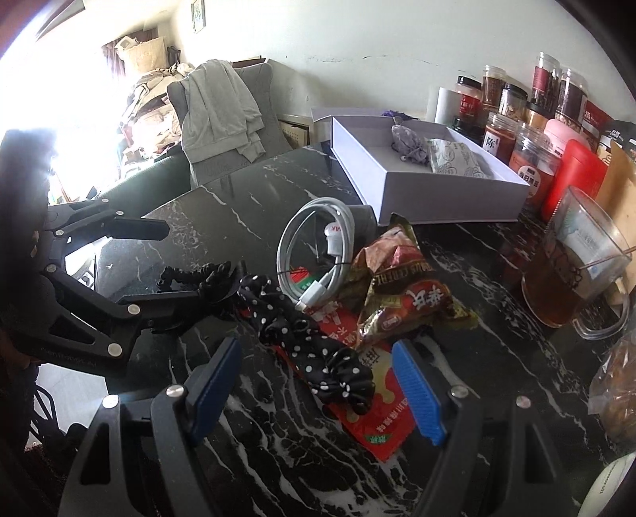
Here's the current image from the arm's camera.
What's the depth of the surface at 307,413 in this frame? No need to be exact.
5 inches.
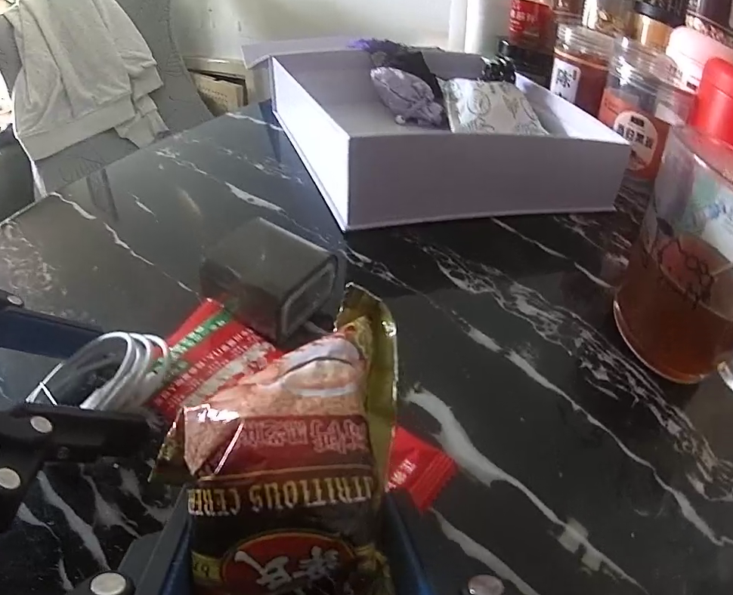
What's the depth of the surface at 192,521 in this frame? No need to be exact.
3 inches.
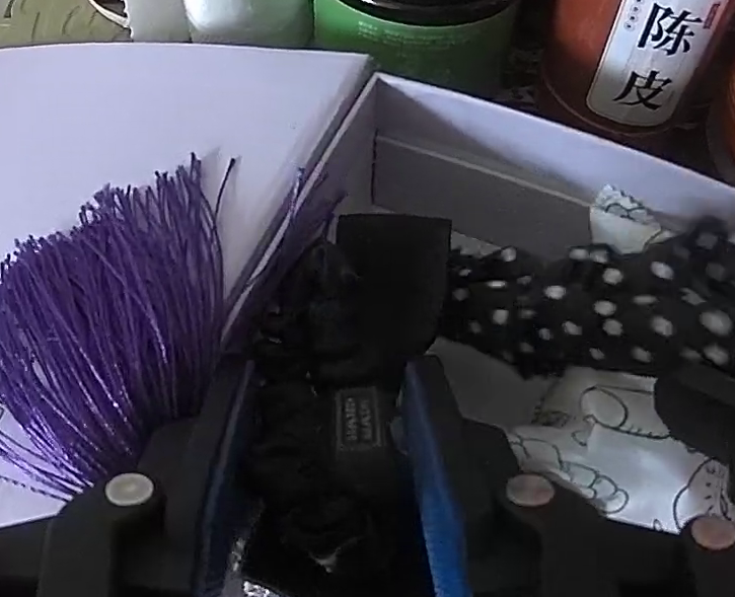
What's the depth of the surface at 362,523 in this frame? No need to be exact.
4 inches.
